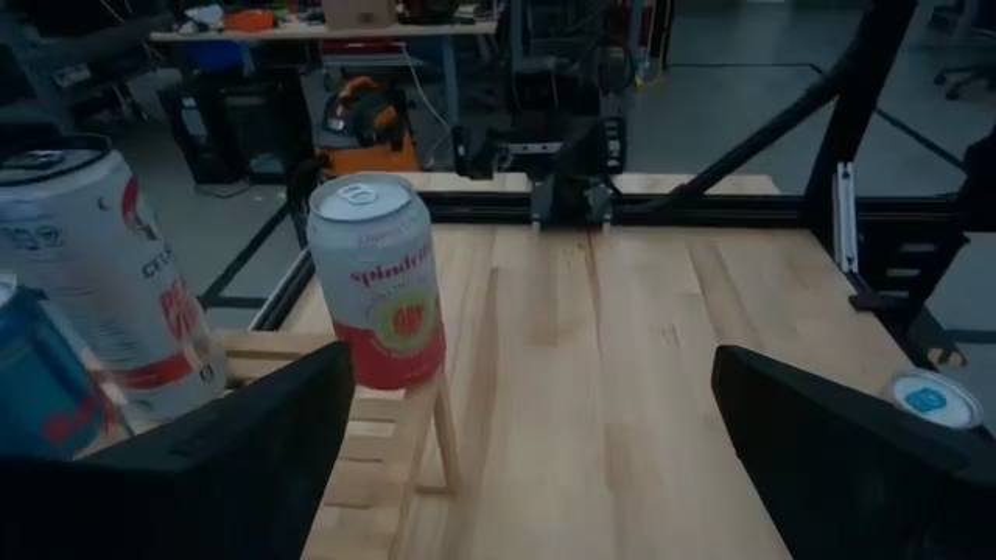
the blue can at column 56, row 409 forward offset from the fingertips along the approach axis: 7.0 cm
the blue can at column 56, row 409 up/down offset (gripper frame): down 5.8 cm
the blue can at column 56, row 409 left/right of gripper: left
